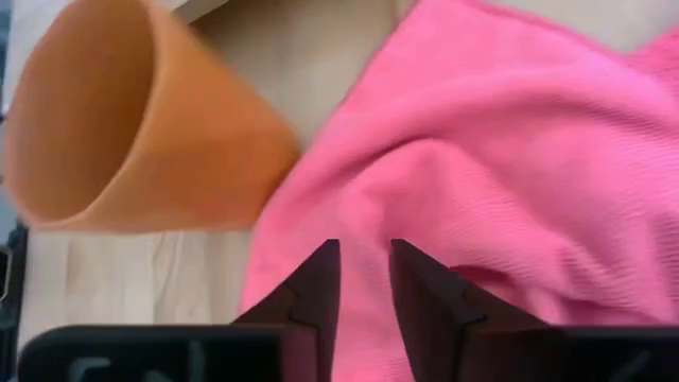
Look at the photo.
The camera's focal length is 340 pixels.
Question: how far to the orange mug at column 152, row 149 from the fingertips
Roughly is fine.
Answer: 3 inches

Question: What horizontal-and-vertical displacement aligns the gripper with the pink cloth at column 493, row 154? Roughly is fine.
Answer: Right 2 inches; up 1 inch

Question: The pink cloth at column 493, row 154: still ahead of the fingertips after they advance 2.3 inches in the direction they face? True or false?
Answer: False

